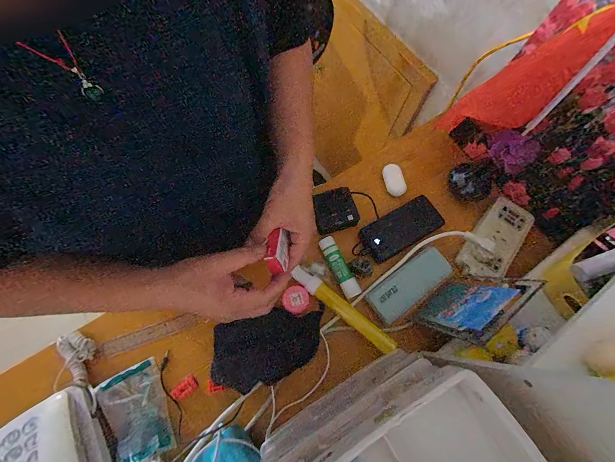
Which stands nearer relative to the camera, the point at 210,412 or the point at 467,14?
the point at 210,412

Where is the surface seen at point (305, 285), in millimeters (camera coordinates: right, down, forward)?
(-4, 93, 477)

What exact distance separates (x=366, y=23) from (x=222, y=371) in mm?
874

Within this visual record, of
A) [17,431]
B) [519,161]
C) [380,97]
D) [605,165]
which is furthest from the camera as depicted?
[380,97]

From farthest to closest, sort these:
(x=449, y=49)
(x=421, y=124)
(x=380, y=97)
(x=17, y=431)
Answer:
(x=380, y=97) → (x=421, y=124) → (x=449, y=49) → (x=17, y=431)

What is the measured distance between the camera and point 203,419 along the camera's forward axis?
427 millimetres

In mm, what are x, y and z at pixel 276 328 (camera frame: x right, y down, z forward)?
(-51, 158, 457)

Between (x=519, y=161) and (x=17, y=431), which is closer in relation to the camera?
(x=17, y=431)

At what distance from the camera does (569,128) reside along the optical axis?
0.451m

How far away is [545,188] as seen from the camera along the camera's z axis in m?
0.514

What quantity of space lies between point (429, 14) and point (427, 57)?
80mm

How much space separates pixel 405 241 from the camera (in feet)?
1.730

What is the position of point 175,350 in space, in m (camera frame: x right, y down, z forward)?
(-0.217, 0.196, 0.461)

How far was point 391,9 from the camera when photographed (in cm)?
67.0

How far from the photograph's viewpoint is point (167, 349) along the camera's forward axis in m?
0.461

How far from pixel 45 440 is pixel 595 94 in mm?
905

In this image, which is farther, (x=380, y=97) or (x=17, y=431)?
(x=380, y=97)

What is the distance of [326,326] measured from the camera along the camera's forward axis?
1.512 feet

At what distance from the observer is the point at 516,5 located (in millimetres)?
460

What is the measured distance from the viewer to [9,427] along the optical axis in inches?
15.35

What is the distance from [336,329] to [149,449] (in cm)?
30.9

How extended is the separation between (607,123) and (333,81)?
69.0cm

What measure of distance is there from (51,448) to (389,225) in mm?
608
